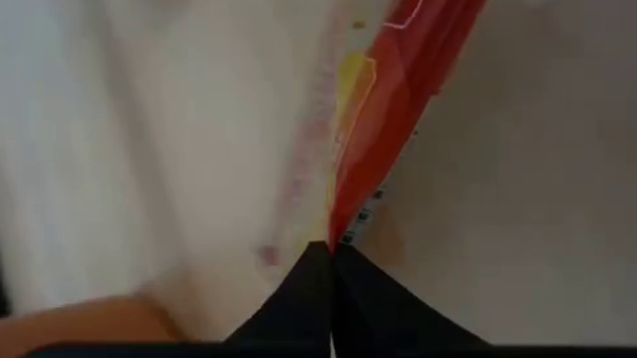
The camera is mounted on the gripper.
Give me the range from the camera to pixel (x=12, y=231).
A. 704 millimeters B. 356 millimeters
B.
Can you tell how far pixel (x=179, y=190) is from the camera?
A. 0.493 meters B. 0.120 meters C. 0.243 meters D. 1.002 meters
C.
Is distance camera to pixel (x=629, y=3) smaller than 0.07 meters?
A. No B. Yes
A.
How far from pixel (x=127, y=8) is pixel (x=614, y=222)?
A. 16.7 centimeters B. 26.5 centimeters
B.
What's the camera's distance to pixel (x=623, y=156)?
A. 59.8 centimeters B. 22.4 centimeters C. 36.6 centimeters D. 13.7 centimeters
D.
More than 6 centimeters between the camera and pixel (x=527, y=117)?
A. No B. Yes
B.
